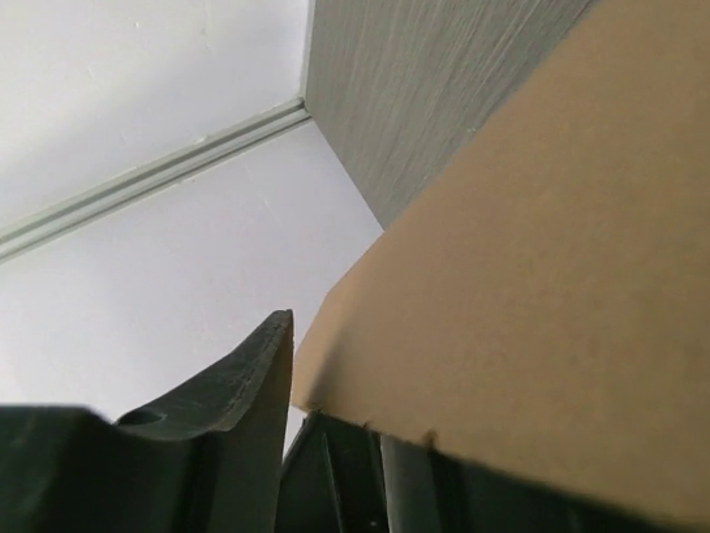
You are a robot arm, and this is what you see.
What is the distance between the spot at pixel 323,206 and the spot at pixel 308,254, measured point to point (cm)? No need to be exact. Tell me briefly. Answer: That's roughly 8 centimeters.
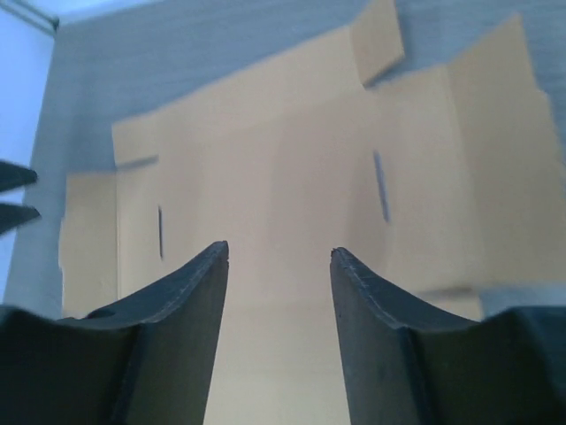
What is the distance between the spot at pixel 119,43 and the spot at pixel 164,280, measured point to point (cm)? No need to be exact. Tell me briefly. Answer: That's roughly 50 centimeters.
